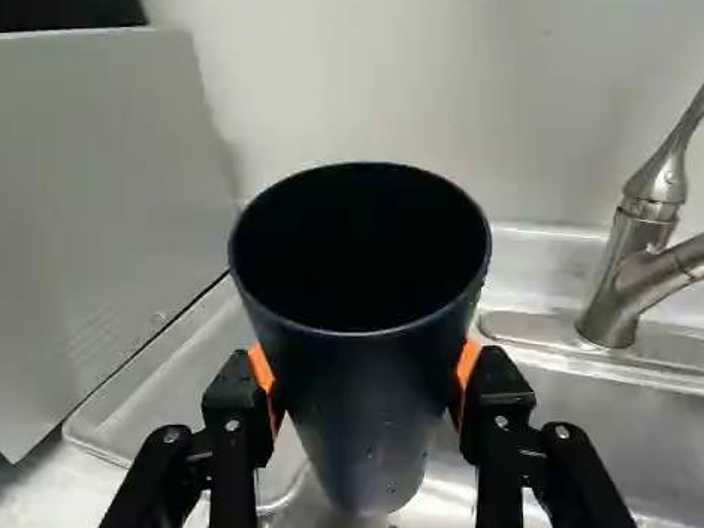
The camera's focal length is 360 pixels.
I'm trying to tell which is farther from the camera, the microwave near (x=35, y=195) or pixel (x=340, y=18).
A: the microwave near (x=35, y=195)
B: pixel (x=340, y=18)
B
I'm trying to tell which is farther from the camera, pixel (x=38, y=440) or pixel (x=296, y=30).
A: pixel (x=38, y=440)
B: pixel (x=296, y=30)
B
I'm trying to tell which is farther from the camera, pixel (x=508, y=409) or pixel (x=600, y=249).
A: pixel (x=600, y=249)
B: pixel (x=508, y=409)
A
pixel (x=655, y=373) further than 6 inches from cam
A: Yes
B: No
A
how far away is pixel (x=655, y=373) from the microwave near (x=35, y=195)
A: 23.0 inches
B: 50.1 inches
A
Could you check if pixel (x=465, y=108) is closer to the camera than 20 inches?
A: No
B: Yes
B
